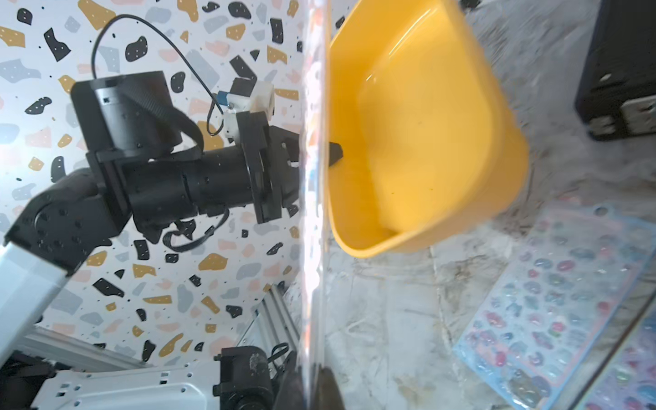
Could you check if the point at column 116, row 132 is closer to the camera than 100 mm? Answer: Nope.
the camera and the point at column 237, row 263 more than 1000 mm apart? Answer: Nope.
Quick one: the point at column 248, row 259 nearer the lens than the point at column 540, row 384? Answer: Nope.
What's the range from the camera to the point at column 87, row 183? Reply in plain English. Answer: Roughly 234 mm.
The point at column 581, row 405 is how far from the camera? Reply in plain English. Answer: The point at column 581, row 405 sits about 254 mm away.
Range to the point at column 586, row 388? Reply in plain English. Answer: 257 mm from the camera.
